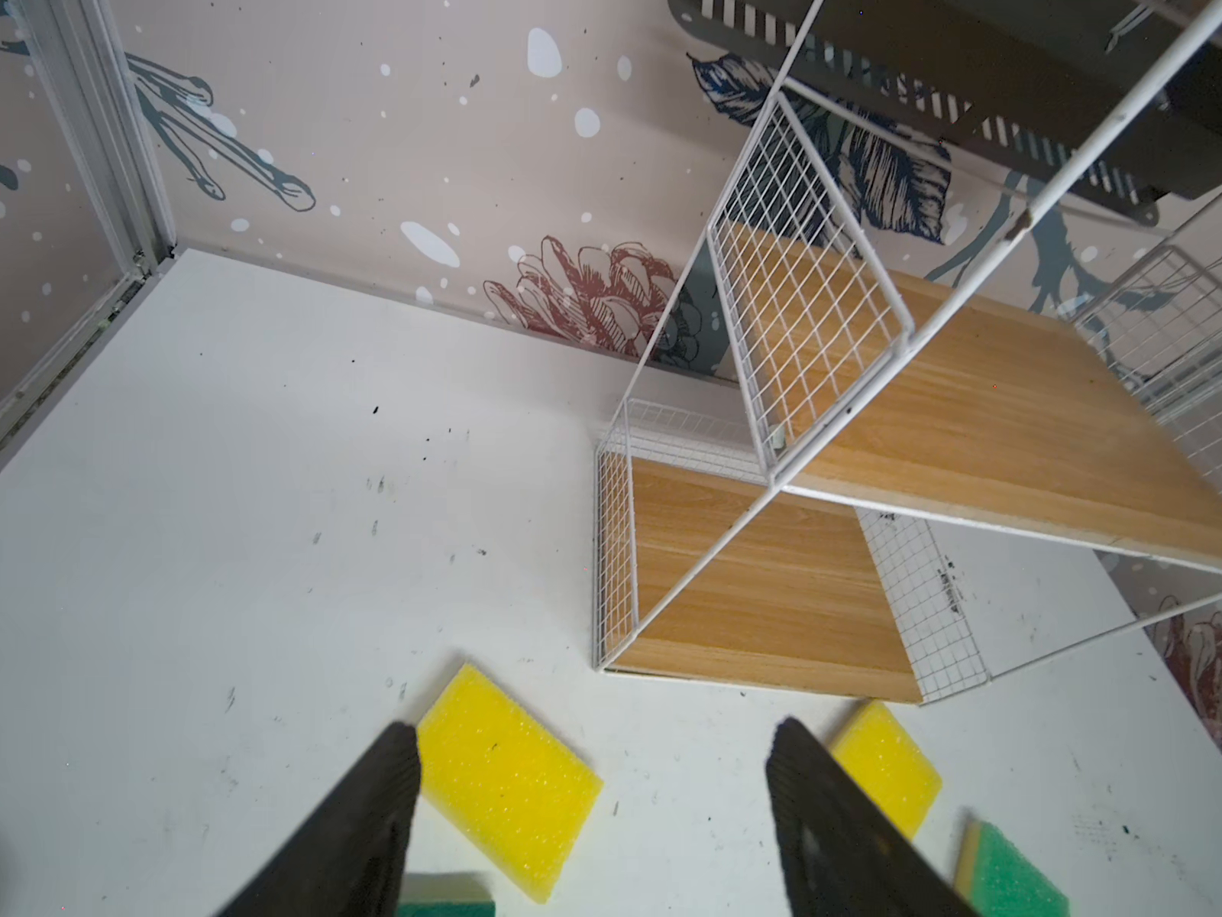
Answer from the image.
What is the longest dimension of the yellow sponge seen at (x=504, y=778)? Answer in a sentence.
Answer: That's around 11.3cm.
